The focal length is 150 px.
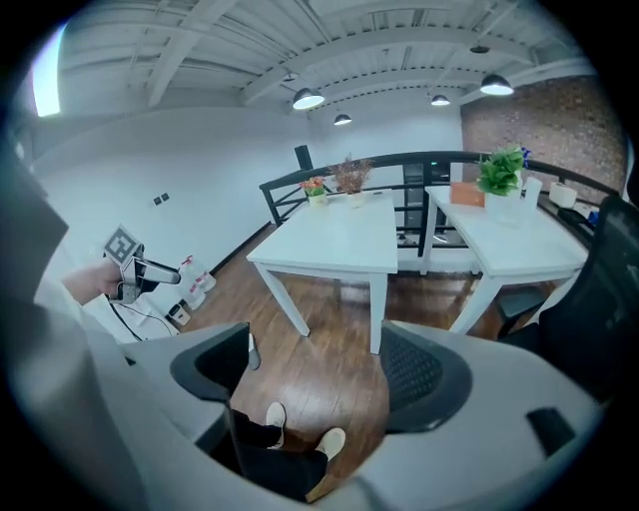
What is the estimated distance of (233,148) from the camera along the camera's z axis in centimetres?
251.8

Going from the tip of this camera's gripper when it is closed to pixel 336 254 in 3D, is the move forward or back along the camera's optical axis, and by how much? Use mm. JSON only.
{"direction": "forward", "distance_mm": 430}

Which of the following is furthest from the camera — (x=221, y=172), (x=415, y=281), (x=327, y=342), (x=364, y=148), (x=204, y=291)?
(x=364, y=148)

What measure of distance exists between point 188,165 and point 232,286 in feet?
7.14

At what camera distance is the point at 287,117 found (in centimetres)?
375.0

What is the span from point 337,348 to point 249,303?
44.84 inches

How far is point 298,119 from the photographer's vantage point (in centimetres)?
420.7

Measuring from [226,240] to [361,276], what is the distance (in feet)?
9.61

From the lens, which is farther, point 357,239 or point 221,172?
point 221,172

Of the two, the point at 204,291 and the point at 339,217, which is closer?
the point at 339,217

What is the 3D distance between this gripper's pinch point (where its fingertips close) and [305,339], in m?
1.20

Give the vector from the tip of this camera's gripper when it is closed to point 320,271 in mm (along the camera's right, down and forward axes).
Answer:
(18, 21, 457)

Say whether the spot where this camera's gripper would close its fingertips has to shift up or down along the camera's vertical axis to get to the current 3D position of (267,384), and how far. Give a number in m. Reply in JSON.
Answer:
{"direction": "down", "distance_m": 0.891}

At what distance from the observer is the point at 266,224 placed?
3.60 metres

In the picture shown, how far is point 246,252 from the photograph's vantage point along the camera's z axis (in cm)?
289.9

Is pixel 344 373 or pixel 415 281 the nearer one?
pixel 344 373

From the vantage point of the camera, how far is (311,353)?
99.6cm

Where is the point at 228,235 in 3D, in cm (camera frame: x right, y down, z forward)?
(-176.9, -34.2, 270.7)

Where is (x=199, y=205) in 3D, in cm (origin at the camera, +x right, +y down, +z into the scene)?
(-204.5, -81.5, 214.1)

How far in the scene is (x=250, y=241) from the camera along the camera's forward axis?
3.22 m

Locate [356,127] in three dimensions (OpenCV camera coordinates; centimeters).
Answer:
(125.5, -403.5, 395.4)

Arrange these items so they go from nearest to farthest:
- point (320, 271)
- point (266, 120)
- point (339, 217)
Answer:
point (320, 271)
point (339, 217)
point (266, 120)

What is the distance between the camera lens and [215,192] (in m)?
2.37

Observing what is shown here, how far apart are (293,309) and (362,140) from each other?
536.1 cm

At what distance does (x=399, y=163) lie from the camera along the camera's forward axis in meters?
0.98

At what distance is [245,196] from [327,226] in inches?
117.18

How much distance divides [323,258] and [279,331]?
1039 mm
